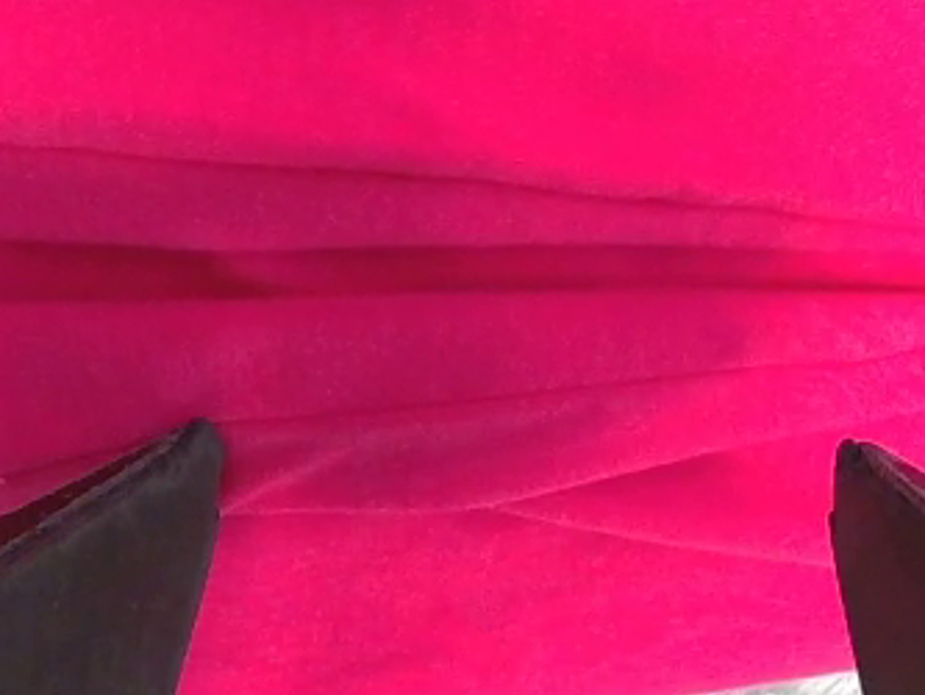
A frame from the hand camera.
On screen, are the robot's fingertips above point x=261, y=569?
Yes
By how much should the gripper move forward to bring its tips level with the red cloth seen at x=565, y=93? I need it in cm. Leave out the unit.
4
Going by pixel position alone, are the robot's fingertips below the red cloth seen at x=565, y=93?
Yes
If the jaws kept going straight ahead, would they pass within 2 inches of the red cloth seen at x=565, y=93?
Yes
